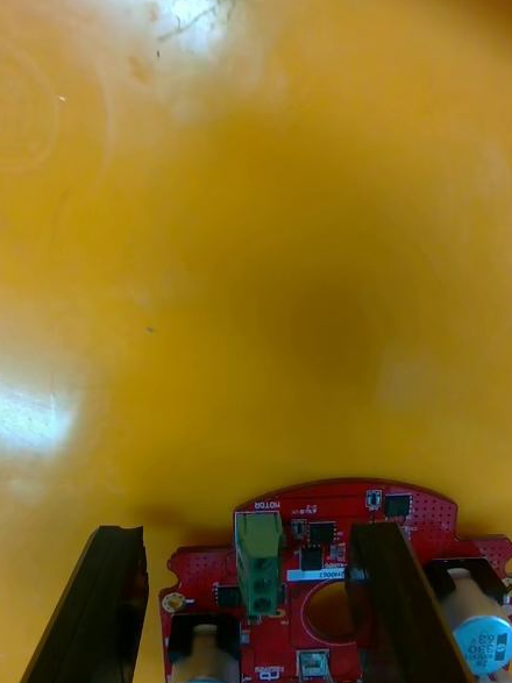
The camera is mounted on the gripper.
> Check which of the spot at (101, 44) and the spot at (399, 325) is farther from the camera.
Probably the spot at (399, 325).
> How far apart, point to point, are the spot at (169, 285) and the spot at (54, 69)? A rough figure will do.
4 cm
> What's the spatial distance between the spot at (291, 184) and the spot at (399, 325)? A rough figure will do.
It's about 4 cm.
> Quick sanity check: the spot at (291, 184) more than 20 cm out from the camera? (Y/N)
N
> Estimate the camera's range to the spot at (432, 368). A rough figure will do.
Close to 10 cm.
> Now find how far the spot at (101, 44) is from the spot at (272, 362). A rough figure will do.
It comes to 6 cm.
